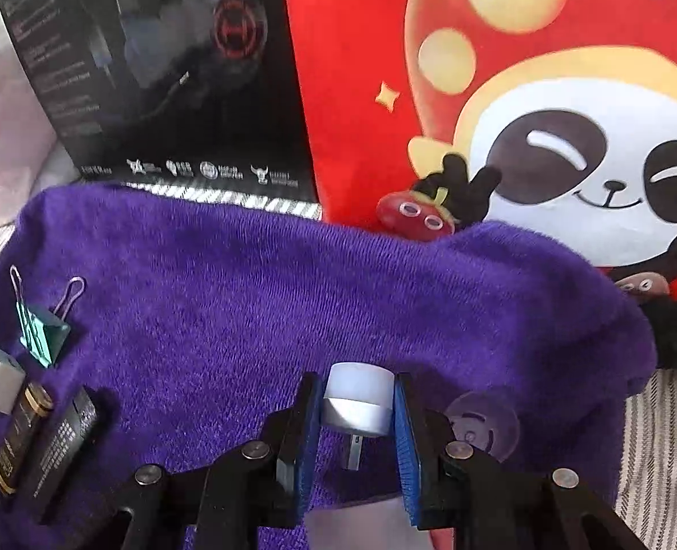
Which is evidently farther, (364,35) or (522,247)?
(522,247)

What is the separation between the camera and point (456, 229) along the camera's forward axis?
0.426ft

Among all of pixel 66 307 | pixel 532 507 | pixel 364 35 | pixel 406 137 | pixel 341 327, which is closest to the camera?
pixel 532 507

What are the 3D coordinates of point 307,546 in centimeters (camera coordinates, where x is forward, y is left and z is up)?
(9.5, 1.2, -9.3)

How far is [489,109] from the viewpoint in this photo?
0.298ft

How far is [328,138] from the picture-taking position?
128mm

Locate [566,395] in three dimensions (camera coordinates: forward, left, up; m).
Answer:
(0.097, -0.078, -0.041)

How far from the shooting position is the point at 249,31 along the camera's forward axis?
108 millimetres

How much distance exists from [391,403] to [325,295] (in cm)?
5.0

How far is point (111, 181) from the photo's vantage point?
0.704 feet

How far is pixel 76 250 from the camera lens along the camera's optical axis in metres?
0.170

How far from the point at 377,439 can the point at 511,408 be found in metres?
0.049

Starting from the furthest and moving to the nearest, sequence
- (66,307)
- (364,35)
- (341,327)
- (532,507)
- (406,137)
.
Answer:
(66,307), (341,327), (406,137), (364,35), (532,507)

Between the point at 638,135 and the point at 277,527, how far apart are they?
14.6 cm

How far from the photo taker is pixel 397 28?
0.083 meters

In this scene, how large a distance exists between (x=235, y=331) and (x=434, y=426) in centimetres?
9.1

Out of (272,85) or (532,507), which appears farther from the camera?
(272,85)

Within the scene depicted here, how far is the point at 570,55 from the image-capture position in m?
0.066

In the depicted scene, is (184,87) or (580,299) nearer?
(580,299)

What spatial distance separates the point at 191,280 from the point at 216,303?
1.8 cm

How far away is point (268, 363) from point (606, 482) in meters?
0.131

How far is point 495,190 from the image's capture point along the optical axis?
11.0cm

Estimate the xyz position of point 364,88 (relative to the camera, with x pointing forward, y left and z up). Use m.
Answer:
(0.104, -0.008, 0.061)
